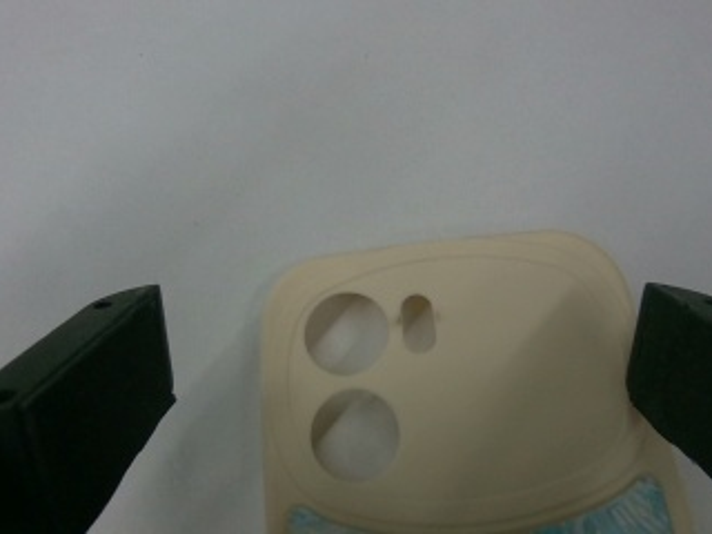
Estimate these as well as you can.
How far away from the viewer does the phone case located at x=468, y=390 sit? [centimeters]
That's 10.6 centimeters.
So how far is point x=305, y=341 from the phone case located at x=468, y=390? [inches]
Best guess: 1.5 inches.
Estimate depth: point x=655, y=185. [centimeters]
Depth: 12.7 centimeters.
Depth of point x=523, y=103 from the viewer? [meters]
It's roughly 0.138 meters from the lens.
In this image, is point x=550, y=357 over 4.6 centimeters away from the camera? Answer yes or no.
Yes.
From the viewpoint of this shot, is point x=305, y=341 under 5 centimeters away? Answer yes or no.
No.
